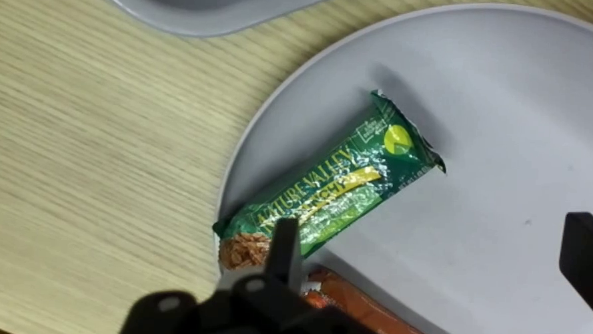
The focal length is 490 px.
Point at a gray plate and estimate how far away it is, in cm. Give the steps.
Location: (556, 122)
Endpoints: (409, 317), (575, 19)
Span in the image = √((575 - 409)² + (317 - 19)²) = 341 px
True span ≈ 18.1 cm
Depth = focal length × true span / span in the image = 490 × 18.1 / 341 = 26.0 cm
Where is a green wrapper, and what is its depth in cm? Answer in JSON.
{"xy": [384, 155], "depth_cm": 23.5}
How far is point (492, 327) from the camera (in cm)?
29.4
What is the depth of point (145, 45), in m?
0.243
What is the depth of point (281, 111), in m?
0.244
